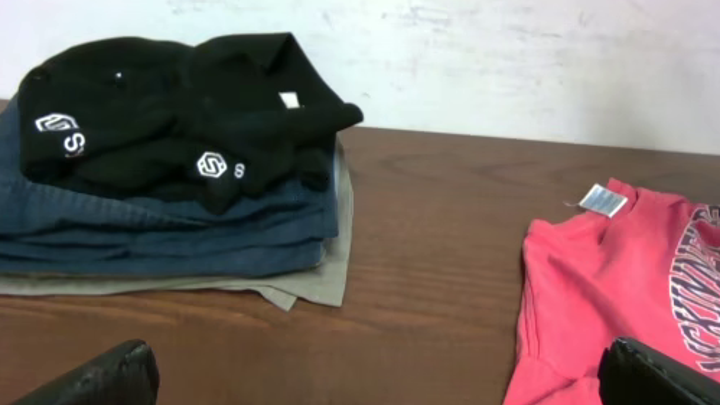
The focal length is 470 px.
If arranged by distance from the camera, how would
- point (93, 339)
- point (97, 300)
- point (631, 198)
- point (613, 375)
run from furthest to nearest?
1. point (631, 198)
2. point (97, 300)
3. point (93, 339)
4. point (613, 375)

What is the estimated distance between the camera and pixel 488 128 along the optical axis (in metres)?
0.617

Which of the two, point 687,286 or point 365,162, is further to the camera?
point 365,162

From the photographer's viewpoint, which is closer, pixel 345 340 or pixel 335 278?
pixel 345 340

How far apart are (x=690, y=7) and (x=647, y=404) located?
62.5 centimetres

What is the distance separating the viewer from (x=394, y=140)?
1.930 ft

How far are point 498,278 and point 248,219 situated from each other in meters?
0.202

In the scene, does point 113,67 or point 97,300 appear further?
point 113,67

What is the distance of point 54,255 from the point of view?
31.2 centimetres

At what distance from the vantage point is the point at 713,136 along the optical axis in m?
0.620

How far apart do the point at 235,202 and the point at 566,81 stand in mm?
454

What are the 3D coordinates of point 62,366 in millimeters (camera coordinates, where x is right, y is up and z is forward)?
(-176, -97, 284)

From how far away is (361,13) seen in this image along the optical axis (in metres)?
0.540

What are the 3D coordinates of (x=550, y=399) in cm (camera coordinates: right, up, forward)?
(11.4, -11.8, 27.5)

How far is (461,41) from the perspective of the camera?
0.555 m

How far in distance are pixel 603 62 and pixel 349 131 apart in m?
0.329

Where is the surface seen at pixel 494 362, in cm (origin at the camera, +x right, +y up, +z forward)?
(8.9, -10.6, 30.7)

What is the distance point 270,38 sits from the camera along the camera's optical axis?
445mm

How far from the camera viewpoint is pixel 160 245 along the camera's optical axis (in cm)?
32.3

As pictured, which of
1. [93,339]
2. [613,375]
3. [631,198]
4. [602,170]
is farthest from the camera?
[602,170]

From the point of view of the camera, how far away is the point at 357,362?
300 mm

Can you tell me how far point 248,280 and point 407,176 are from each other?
233 mm
